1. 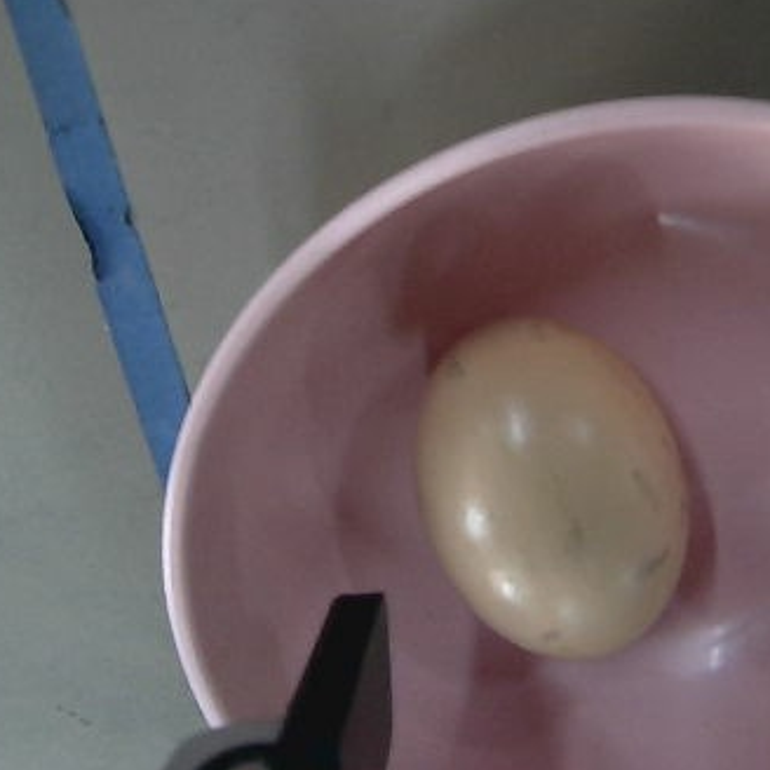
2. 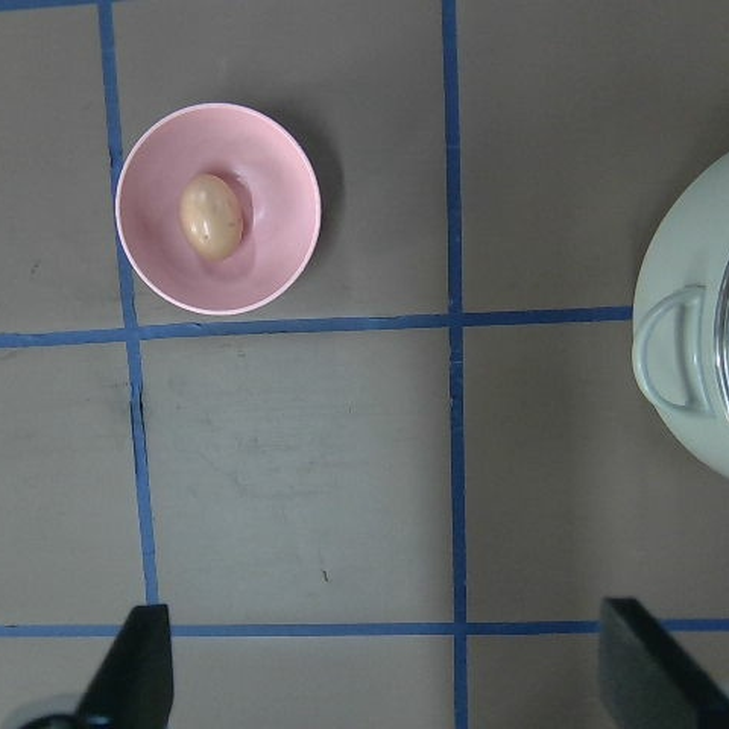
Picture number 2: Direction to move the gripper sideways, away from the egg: right.
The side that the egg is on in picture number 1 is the right.
